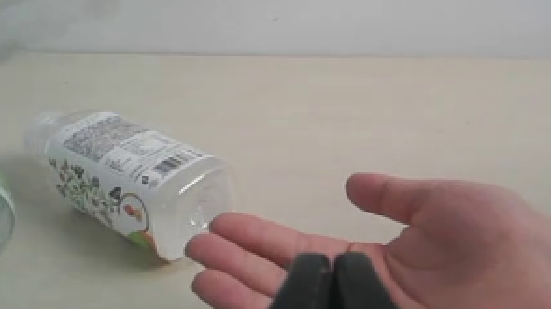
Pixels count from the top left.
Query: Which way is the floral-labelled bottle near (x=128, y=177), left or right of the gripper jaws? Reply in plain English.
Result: Should be left.
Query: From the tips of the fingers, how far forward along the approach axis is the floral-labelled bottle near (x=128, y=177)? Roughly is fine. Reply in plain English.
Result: The floral-labelled bottle near (x=128, y=177): 24 cm.
